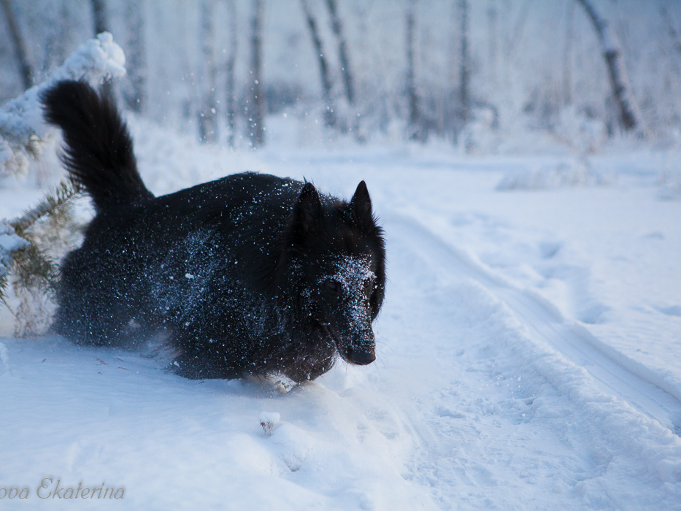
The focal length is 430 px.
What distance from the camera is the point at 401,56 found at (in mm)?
34480

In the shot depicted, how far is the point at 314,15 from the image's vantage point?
1814 cm

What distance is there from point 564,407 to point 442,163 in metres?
11.6

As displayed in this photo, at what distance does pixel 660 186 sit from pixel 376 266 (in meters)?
8.28

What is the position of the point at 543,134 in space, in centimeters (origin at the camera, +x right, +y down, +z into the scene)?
(744, -444, 1591)

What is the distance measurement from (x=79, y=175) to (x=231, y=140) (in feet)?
34.7

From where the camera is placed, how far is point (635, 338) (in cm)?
299

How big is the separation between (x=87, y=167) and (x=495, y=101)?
2230 centimetres

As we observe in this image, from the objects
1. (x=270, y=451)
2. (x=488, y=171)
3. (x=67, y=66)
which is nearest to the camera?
(x=270, y=451)

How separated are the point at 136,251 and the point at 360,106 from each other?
18392 mm

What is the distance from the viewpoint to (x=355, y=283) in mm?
2299

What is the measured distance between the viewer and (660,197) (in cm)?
774

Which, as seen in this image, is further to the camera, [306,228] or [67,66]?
[67,66]

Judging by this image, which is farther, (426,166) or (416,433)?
(426,166)

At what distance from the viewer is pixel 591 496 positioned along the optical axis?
179 cm

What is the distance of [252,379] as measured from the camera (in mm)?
2698

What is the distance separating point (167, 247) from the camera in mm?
2802

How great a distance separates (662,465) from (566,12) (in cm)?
3648

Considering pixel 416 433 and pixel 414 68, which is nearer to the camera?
pixel 416 433

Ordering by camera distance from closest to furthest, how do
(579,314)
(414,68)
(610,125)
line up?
1. (579,314)
2. (414,68)
3. (610,125)

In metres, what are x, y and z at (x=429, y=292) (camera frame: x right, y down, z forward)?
(0.88, 0.37, 4.27)

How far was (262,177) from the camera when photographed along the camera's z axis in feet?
9.33

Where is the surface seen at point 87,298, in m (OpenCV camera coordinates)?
(-1.83, 0.31, 3.00)
